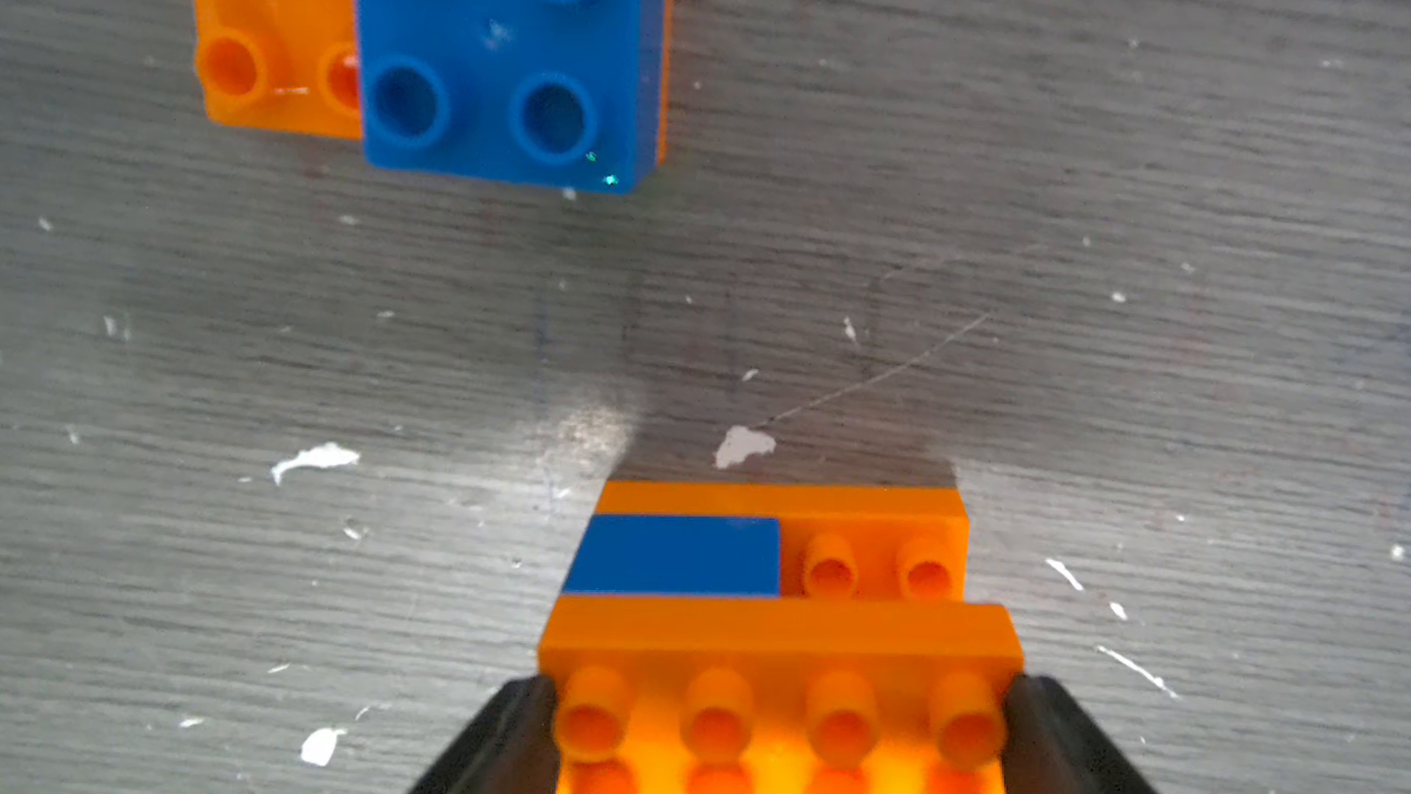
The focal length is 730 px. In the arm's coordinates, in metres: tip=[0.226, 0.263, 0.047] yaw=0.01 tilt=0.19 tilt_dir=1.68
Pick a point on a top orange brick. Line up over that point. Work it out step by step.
Top orange brick: at (783, 778)
Spot straight below the gripper: (812, 709)
Offset right in the picture ~ -0.004 m
Offset up in the picture ~ -0.005 m
Picture right, in the arm's axes = (cos(yaw), sin(yaw)) = (cos(0.01), sin(0.01)) = (1.000, 0.010)
Picture up, in the arm's axes = (-sin(yaw), cos(yaw)) = (-0.010, 1.000)
Move = offset right * picture right + offset up * picture up = -0.004 * (1.000, 0.010) + (-0.005) * (-0.010, 1.000) = (-0.004, -0.005) m
New position = tip + move = (0.226, 0.263) + (-0.004, -0.005) = (0.222, 0.258) m
Distance to move = sqrt((-0.004)**2 + (-0.005)**2) = 0.006 m
Lined up already (within 0.02 m)? 0.006 < 0.02, so yes
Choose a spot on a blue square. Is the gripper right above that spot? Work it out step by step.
Blue square: at (495, 15)
Spot straight below the gripper: (812, 709)
Offset right in the picture ~ -0.036 m
Offset up in the picture ~ 0.080 m
Picture right, in the arm's axes = (cos(yaw), sin(yaw)) = (cos(0.01), sin(0.01)) = (1.000, 0.010)
Picture up, in the arm's axes = (-sin(yaw), cos(yaw)) = (-0.010, 1.000)
Move = offset right * picture right + offset up * picture up = -0.036 * (1.000, 0.010) + 0.080 * (-0.010, 1.000) = (-0.037, 0.080) m
New position = tip + move = (0.226, 0.263) + (-0.037, 0.080) = (0.189, 0.343) m
Distance to move = sqrt((-0.037)**2 + 0.080**2) = 0.088 m
Lined up (within 0.02 m)? 0.088 >= 0.02, so no
